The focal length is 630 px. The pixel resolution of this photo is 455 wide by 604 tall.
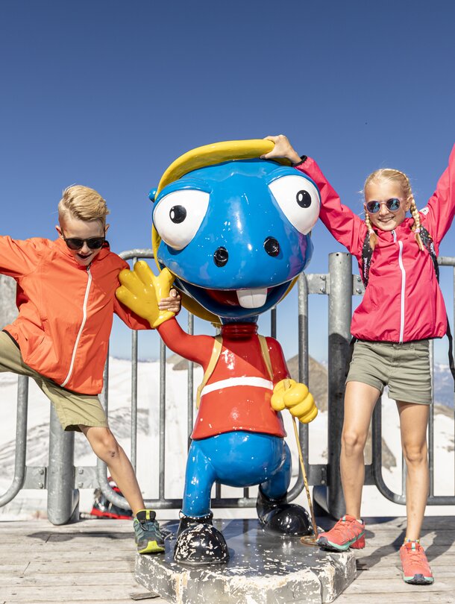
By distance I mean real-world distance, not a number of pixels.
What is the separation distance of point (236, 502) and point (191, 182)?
5.98ft

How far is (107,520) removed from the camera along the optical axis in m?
3.51

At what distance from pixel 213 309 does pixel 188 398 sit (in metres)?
1.09

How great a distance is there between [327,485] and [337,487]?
66 millimetres

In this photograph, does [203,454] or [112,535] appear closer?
[203,454]

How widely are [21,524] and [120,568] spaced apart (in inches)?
37.3

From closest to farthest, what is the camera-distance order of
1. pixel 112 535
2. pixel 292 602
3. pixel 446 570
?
pixel 292 602 < pixel 446 570 < pixel 112 535

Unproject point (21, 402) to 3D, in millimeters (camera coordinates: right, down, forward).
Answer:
(-1128, 549, 3457)

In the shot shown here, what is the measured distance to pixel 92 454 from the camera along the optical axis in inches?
385

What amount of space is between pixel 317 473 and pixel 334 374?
1.87 feet

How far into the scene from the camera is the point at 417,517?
264 cm

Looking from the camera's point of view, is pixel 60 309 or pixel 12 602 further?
pixel 60 309

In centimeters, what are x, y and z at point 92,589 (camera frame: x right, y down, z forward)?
(-52, 111, 245)

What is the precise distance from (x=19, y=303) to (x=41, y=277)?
226 mm

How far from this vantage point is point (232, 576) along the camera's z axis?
223 centimetres

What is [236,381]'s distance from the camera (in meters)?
2.63

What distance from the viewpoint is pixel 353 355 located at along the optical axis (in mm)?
2861

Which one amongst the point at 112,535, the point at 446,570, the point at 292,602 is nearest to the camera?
the point at 292,602

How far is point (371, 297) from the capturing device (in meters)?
2.76

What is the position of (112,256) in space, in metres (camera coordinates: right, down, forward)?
(-0.54, -0.21, 2.97)

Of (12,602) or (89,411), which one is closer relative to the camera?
(12,602)

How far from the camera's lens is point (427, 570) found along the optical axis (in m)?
2.50

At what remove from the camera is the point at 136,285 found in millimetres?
2812
